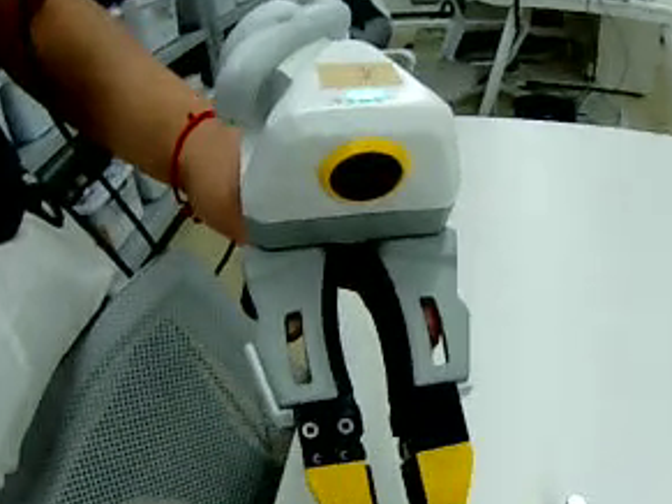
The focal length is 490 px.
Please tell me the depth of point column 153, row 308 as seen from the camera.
Its depth is about 32.4 cm.
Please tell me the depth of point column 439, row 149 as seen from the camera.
Its depth is about 14.8 cm.
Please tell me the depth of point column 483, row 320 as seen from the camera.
Its depth is about 41.9 cm.
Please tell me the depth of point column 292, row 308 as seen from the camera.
Its depth is about 17.6 cm.
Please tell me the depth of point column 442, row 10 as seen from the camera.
Its depth is about 314.1 cm.
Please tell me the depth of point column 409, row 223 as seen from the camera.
Its depth is about 18.0 cm.
